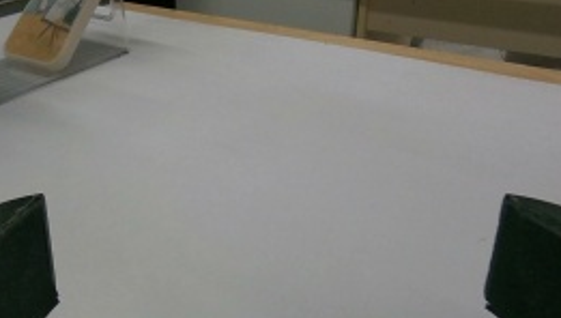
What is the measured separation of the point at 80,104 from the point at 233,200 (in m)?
0.177

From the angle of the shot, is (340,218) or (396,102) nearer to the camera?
(340,218)

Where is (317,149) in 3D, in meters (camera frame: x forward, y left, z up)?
(0.299, -0.022, 0.006)

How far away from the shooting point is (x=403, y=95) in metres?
0.371

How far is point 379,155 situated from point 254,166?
77mm

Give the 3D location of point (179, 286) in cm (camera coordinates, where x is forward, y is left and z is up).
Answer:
(19.5, 4.4, -5.5)

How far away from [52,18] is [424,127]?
32.5cm

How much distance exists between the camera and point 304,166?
0.281m

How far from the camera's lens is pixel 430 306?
0.192 m

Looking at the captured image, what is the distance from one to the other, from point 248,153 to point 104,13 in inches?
9.25

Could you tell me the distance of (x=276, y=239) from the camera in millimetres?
224

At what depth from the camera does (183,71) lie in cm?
41.4

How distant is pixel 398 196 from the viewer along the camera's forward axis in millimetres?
257

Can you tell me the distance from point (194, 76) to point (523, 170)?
0.257 m

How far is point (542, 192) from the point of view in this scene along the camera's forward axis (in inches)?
10.34

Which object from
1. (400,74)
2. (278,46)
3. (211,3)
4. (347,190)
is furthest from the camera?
(211,3)

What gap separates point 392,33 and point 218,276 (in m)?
1.459

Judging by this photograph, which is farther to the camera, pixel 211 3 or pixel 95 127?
pixel 211 3

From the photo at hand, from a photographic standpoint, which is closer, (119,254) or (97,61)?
(119,254)

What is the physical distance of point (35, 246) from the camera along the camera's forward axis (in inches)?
3.06

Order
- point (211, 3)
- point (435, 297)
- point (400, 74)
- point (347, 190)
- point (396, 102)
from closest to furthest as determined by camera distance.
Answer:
1. point (435, 297)
2. point (347, 190)
3. point (396, 102)
4. point (400, 74)
5. point (211, 3)

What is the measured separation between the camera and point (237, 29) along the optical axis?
0.524 meters

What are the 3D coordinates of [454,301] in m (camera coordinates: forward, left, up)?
(0.195, -0.070, -0.058)
